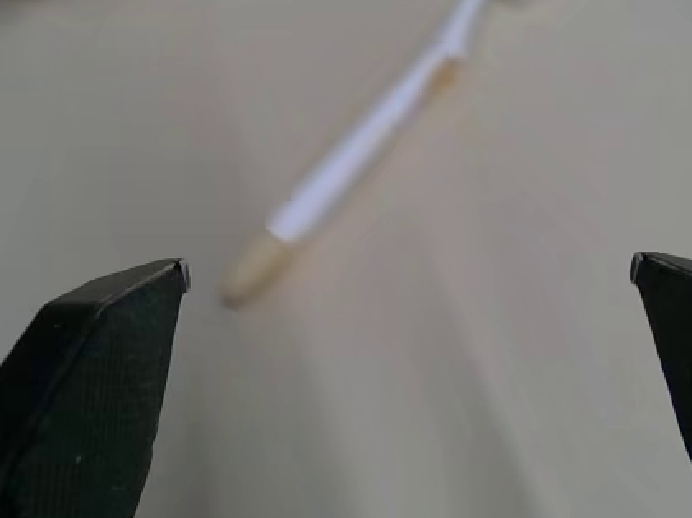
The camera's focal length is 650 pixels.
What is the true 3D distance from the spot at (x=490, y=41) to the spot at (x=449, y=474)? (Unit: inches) 6.1 inches
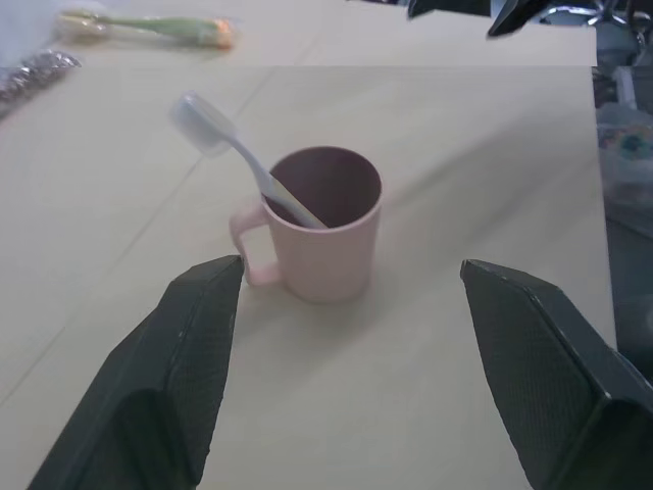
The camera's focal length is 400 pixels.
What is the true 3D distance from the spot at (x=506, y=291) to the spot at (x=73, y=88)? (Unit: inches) 25.3 inches
